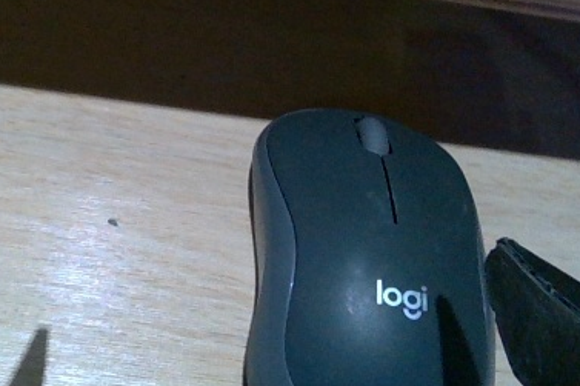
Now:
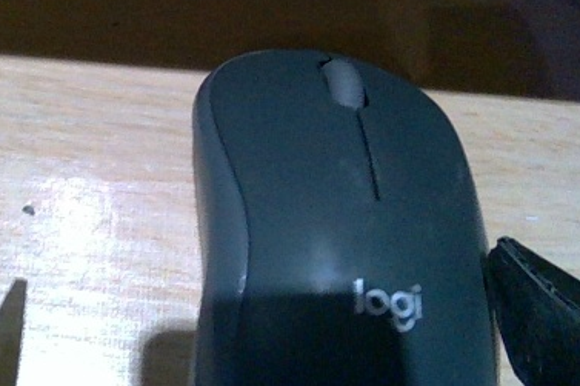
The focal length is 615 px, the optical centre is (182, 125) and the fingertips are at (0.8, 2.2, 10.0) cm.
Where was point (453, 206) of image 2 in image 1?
[458, 231]
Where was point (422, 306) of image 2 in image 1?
[428, 302]
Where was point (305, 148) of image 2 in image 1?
[337, 181]
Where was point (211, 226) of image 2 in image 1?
[267, 240]
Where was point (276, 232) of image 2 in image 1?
[318, 245]
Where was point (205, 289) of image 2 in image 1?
[259, 289]
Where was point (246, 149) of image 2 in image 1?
[295, 182]
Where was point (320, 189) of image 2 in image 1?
[352, 214]
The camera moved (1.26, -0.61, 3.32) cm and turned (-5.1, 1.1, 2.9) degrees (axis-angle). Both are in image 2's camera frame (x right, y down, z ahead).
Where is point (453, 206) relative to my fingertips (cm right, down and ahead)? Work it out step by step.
In image 1: (458, 231)
Lens distortion: small
With the camera's turn undone = (458, 231) rotated by (5.1, -1.1, -2.9) degrees = (445, 161)
Shift in y = 161 - 206 = -45 px
Pixels from centre = 161 - 125 = 36 px
Depth = (focal length × move down - pixels from centre × move ahead) / shift = (615 × (-0.61) - 36 × 3.32) / (-45) = (-375.15 - 119.52) / (-45) = -494.67 / (-45) = 11.0 cm
Right of the camera = (x - centre x) × depth / focal length = (453 - 182) × 11.0 / 615 = 4.8 cm
Down from the camera = (y - centre y) × depth / focal length = (206 - 125) × 11.0 / 615 = 1.4 cm
Offset = (right, down, depth) - fingertips = (4.8, 1.4, 11.0) - (0.8, 2.2, 10.0) = (4.0, -0.8, 1.0) cm
Between the fingers? maybe
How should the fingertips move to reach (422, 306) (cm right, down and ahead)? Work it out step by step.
In image 1: (428, 302)
Lens distortion: small
With the camera's turn undone = (428, 302) rotated by (5.1, -1.1, -2.9) degrees = (417, 231)
Shift in y = 231 - 306 = -75 px
Pixels from centre = 231 - 125 = 106 px
Depth = (focal length × move down - pixels from centre × move ahead) / shift = (615 × (-0.61) - 106 × 3.32) / (-75) = (-375.15 - 351.92) / (-75) = -727.07 / (-75) = 9.7 cm
Right of the camera = (x - centre x) × depth / focal length = (422 - 182) × 9.7 / 615 = 3.8 cm
Down from the camera = (y - centre y) × depth / focal length = (306 - 125) × 9.7 / 615 = 2.9 cm
Offset = (right, down, depth) - fingertips = (3.8, 2.9, 9.7) - (0.8, 2.2, 10.0) = (3.0, 0.7, -0.3) cm
Between the fingers? maybe
